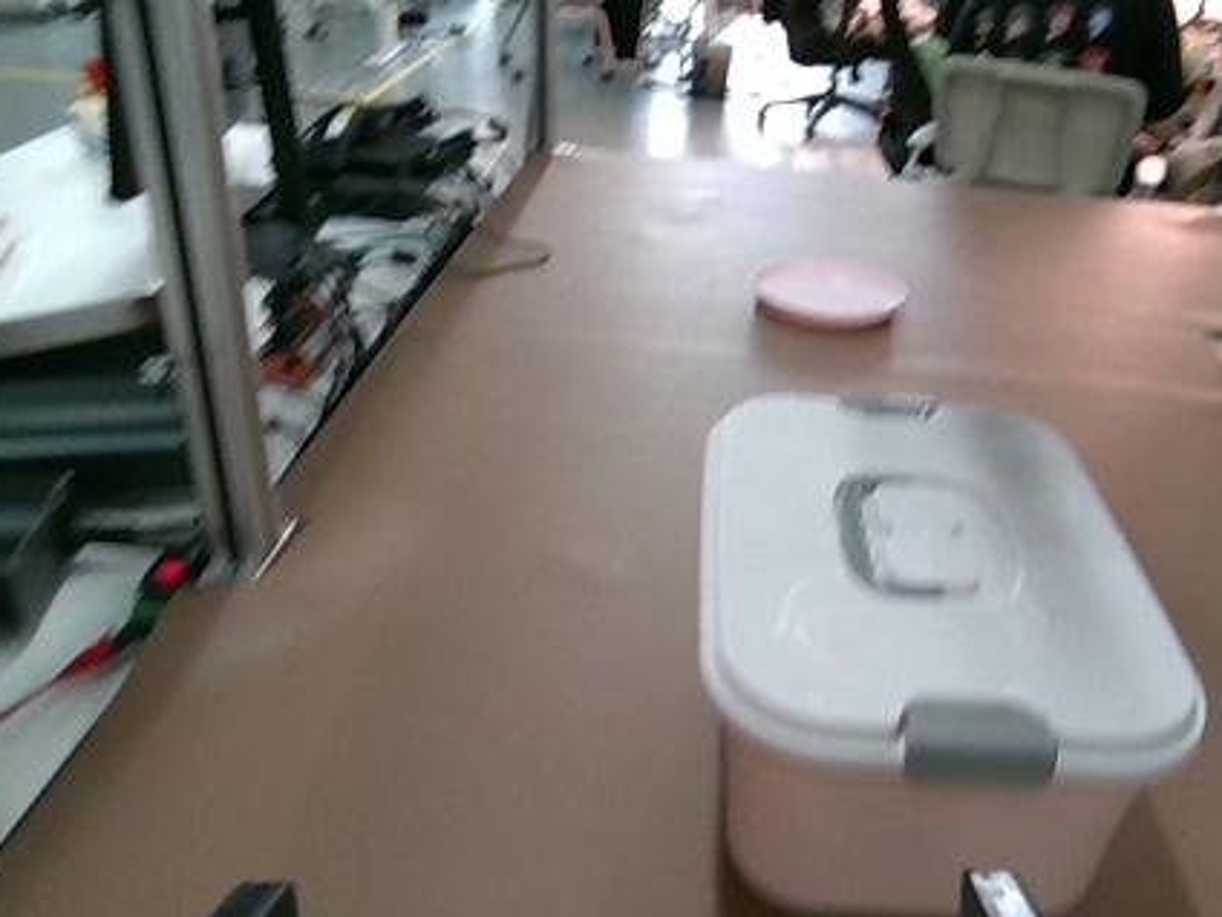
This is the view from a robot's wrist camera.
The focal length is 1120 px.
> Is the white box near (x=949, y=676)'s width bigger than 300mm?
no
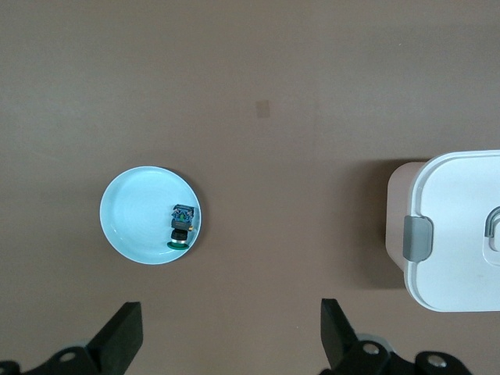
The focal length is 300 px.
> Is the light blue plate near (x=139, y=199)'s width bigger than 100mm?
yes
